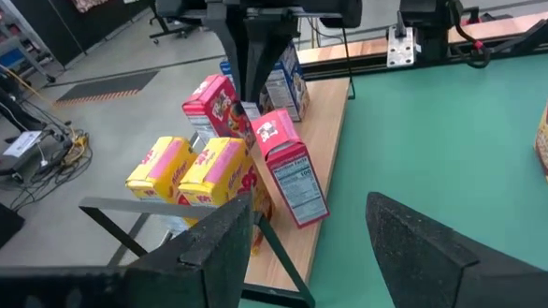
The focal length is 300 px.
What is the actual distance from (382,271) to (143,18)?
6.450 meters

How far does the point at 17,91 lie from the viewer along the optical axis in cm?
302.7

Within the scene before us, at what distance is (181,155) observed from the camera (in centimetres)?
34.2

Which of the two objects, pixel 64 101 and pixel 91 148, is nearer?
pixel 91 148

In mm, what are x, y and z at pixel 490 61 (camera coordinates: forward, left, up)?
(526, -389, 166)

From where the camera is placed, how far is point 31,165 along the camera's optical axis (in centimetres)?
269.3

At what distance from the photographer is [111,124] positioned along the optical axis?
284.7cm

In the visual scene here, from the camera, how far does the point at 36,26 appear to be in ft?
14.056

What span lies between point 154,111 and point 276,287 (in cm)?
270.8

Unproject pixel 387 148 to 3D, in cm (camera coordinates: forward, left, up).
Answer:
(46.3, -17.6, 0.9)

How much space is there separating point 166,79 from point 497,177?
10.730ft

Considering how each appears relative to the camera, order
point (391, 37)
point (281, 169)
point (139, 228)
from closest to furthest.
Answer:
point (281, 169), point (391, 37), point (139, 228)

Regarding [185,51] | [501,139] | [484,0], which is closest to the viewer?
[501,139]

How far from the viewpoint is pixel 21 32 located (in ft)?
14.160

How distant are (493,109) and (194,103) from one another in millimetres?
445

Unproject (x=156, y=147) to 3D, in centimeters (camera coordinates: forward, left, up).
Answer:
(34.4, 13.2, 0.7)

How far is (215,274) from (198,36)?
4.276 m

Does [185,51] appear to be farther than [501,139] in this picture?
Yes

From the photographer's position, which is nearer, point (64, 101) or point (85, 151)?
point (85, 151)

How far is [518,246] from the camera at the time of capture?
309 millimetres

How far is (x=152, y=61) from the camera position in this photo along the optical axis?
3753 millimetres

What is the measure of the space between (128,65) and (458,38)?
13.605 feet

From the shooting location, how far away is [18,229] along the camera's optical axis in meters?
2.080
